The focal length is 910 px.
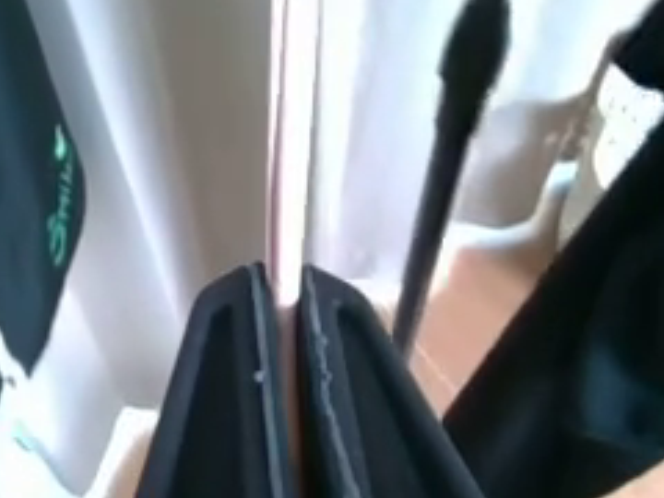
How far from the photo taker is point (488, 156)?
1272 millimetres

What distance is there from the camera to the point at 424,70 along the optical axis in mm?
981

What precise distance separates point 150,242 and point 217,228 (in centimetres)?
19.4

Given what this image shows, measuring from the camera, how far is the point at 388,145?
3.551ft

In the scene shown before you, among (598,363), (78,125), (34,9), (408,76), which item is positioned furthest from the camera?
(408,76)

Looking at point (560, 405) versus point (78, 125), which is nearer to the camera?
point (560, 405)

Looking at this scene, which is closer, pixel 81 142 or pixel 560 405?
pixel 560 405

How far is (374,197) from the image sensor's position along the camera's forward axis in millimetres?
1169

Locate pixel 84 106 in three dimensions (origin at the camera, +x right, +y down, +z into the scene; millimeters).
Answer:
(-179, -103, 651)

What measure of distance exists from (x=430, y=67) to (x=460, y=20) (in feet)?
1.565

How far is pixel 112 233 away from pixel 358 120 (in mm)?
357

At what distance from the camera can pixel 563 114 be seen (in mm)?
1197

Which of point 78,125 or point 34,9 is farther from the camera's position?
point 78,125

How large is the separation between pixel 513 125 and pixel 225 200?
0.440 m

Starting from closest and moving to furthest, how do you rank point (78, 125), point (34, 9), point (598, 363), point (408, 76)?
1. point (598, 363)
2. point (34, 9)
3. point (78, 125)
4. point (408, 76)

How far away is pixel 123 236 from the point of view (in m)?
0.802

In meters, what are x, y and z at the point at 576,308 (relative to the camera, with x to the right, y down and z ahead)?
(0.118, 0.030, 0.468)

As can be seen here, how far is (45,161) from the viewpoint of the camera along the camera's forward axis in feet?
1.905

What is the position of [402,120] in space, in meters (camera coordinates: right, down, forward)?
(0.073, -0.141, 1.044)

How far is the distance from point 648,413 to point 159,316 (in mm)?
600

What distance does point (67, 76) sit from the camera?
24.57 inches

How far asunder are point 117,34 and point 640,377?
1.342 feet

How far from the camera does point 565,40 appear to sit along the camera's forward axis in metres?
1.087
